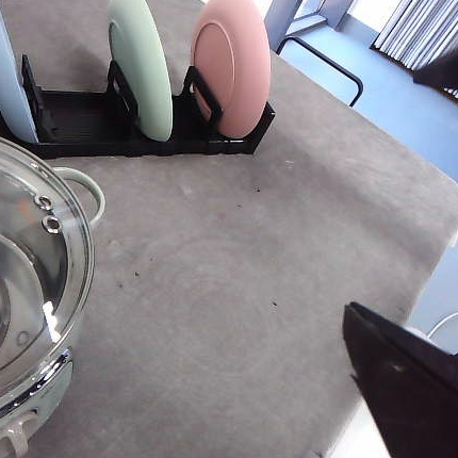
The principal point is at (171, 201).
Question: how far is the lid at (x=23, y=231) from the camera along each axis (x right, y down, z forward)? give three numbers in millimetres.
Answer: (-136, 28, 445)

